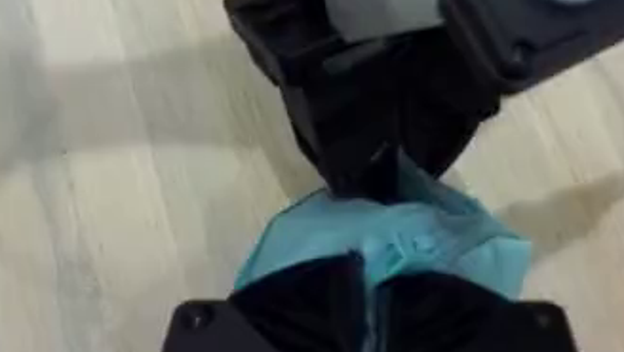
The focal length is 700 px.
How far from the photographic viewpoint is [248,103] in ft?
1.40

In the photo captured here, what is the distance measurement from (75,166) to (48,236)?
4.3cm

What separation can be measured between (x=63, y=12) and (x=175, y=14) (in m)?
0.07

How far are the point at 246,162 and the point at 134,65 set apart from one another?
0.300 ft

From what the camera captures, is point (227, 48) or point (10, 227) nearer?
point (10, 227)

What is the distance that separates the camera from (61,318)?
1.257 ft

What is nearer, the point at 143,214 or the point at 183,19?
the point at 143,214

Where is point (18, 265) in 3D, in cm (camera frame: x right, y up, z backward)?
(-16.0, -4.9, -39.2)

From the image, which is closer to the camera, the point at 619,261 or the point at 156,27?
the point at 619,261

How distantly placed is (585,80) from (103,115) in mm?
300

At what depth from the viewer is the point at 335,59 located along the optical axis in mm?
261

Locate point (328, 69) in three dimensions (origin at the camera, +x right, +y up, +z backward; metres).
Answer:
(0.006, 0.040, -0.263)

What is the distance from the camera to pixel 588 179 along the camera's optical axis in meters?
0.42

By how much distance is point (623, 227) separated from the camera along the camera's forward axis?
0.41 metres

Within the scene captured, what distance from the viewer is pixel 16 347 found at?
0.38m

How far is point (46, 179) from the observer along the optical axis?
40.8 centimetres

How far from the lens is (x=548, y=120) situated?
1.414ft

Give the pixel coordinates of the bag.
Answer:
[402, 240]
